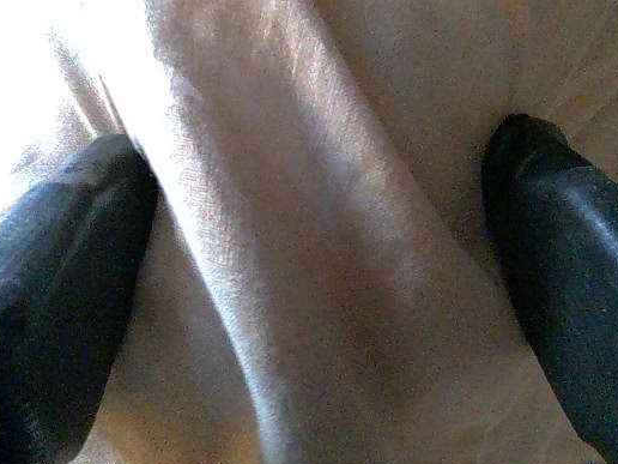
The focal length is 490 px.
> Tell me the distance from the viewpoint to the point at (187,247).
About 7.9 centimetres.
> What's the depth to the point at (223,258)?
Estimated at 7.0 centimetres.
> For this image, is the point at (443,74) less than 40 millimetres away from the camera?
No.
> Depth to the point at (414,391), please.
That's 8.1 centimetres.
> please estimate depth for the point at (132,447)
It's roughly 8.5 centimetres from the lens.
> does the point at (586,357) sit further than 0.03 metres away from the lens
Yes.
